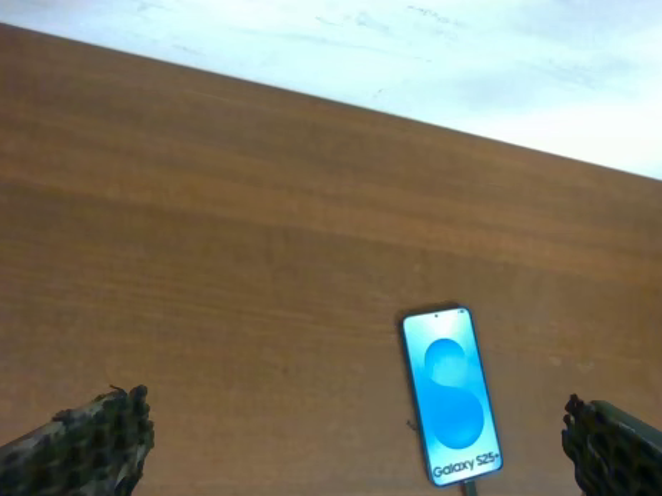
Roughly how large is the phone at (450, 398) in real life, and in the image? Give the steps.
Real size ~ 15.6 cm
Edge pixels: (433, 312), (467, 478)
Apparent size = sqrt((467 - 433)**2 + (478 - 312)**2) = 169 px
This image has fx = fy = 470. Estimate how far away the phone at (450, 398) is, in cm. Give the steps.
Depth = focal length * real size / apparent size = 470 * 15.6 / 169 = 43.4 cm
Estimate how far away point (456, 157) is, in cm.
52.8
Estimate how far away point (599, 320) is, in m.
0.527
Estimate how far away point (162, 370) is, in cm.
38.8
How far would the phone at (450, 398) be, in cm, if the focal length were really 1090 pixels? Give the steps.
Depth = focal length * real size / apparent size = 1090 * 15.6 / 169 = 100.6 cm
